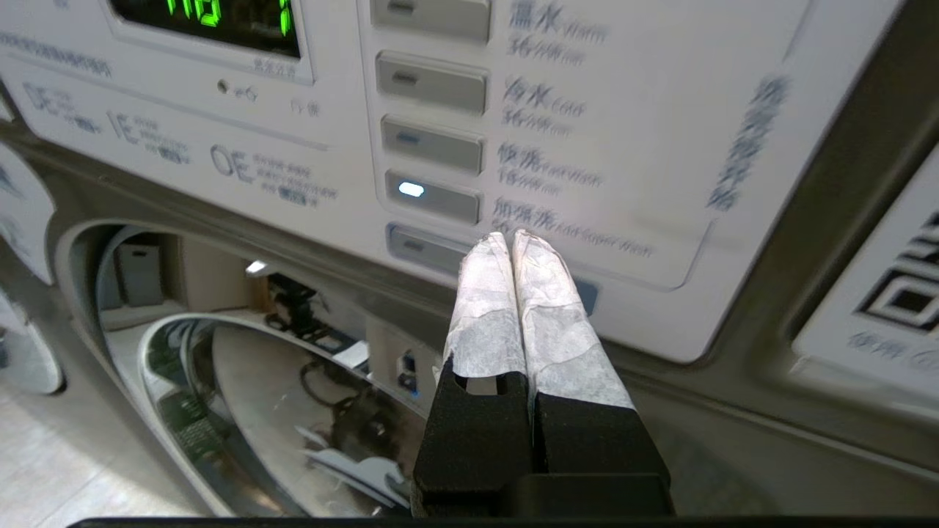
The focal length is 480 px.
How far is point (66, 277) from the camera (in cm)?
35.7
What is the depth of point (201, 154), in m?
0.197
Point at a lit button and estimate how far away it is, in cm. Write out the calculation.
Location: (433, 193)
Opposite edges: (385, 184), (479, 211)
Apparent size = sqrt((479 - 385)**2 + (211 - 184)**2) = 98 px
Physical size ~ 3.5 cm
Depth = focal length * physical size / apparent size = 480 * 3.5 / 98 = 17.1 cm
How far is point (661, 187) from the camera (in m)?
0.128
